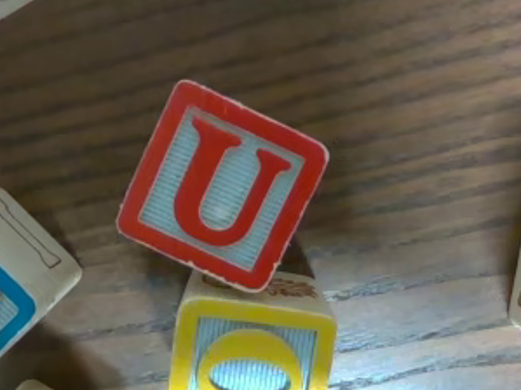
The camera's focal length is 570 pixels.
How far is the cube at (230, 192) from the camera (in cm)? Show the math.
Actual span ≈ 3.0 cm
Edges: (146, 153), (299, 224)
Span in pixels = sqrt((299 - 146)^2 + (224 - 153)^2) = 169 px
Distance = focal length * actual span / span in pixels = 570 * 3.0 / 169 = 10.1 cm
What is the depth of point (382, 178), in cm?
13.0
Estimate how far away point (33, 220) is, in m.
0.131
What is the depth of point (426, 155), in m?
0.129
